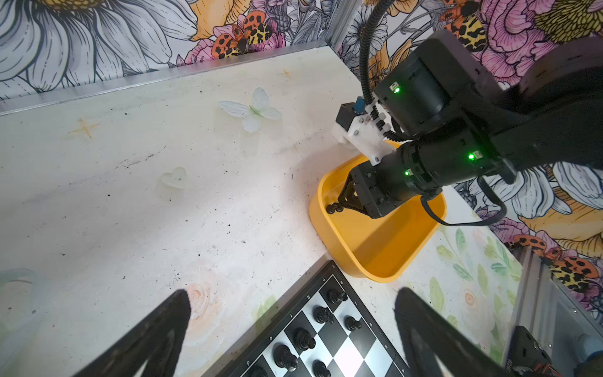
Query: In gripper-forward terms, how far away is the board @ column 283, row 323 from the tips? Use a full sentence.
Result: For the fingertips to be even with the board @ column 283, row 323, the arm must advance 9.9 centimetres.
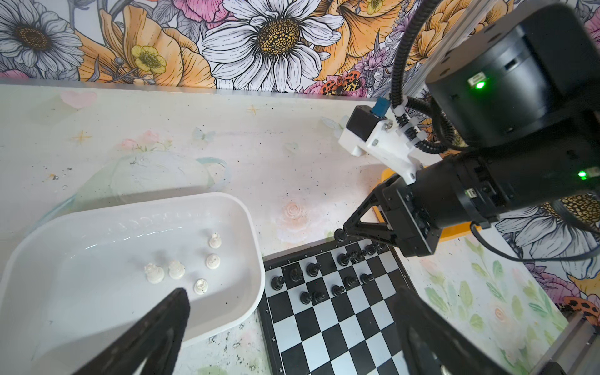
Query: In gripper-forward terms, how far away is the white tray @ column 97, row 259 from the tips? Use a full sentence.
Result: For the fingertips to be even with the white tray @ column 97, row 259, the arm must advance 14.7 centimetres.
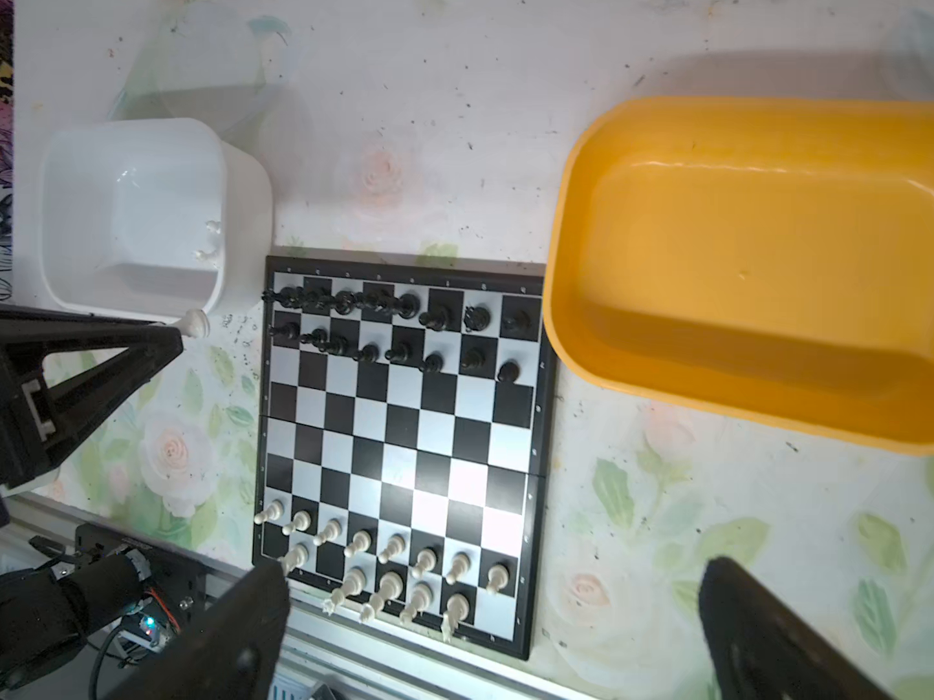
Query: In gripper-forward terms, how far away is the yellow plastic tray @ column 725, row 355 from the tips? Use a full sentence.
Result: For the fingertips to be even with the yellow plastic tray @ column 725, row 355, the arm must advance 20.1 centimetres.
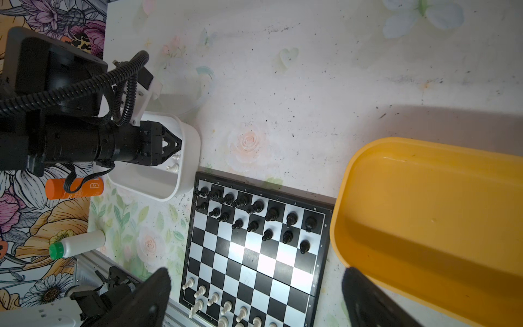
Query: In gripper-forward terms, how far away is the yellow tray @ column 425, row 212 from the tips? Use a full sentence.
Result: For the fingertips to be even with the yellow tray @ column 425, row 212, the arm must advance 13.6 centimetres.
